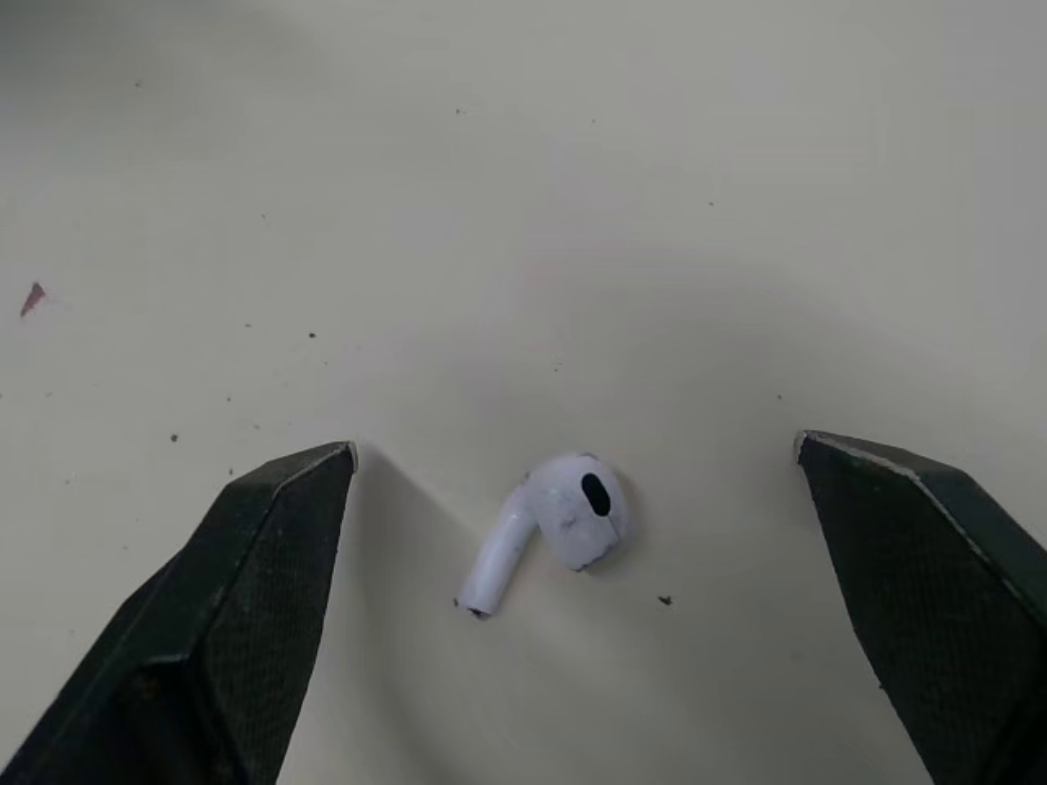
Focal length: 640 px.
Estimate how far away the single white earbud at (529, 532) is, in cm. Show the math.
Actual size ≈ 2.6 cm
Opposite edges: (474, 560), (621, 487)
Size in the image = √((621 − 474)² + (560 − 487)²) = 164 px
Distance = focal length × actual size / size in the image = 640 × 2.6 / 164 = 10.1 cm
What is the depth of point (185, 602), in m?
0.060
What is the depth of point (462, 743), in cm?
9.7
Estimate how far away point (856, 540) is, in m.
0.084
